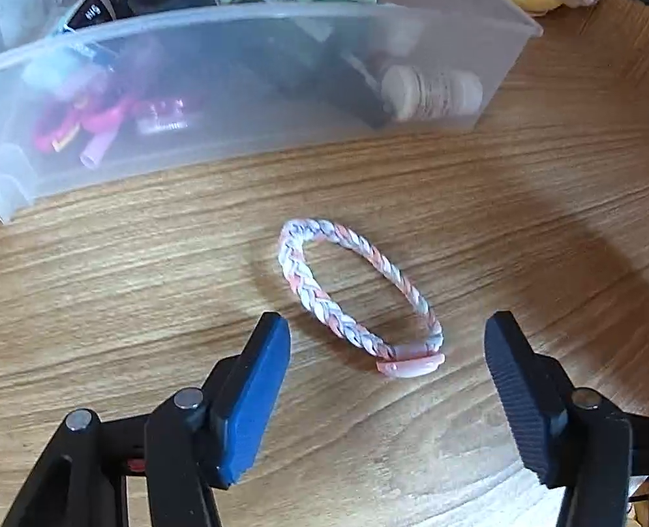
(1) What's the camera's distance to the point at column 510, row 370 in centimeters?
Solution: 8.8cm
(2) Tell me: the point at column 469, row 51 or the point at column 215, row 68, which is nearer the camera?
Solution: the point at column 215, row 68
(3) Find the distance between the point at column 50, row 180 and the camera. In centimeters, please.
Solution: 13.9cm
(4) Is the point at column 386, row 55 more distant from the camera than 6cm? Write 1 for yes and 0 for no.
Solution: 1
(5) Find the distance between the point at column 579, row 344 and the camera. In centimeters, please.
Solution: 15.0cm
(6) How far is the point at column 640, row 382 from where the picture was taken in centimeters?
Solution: 14.3cm
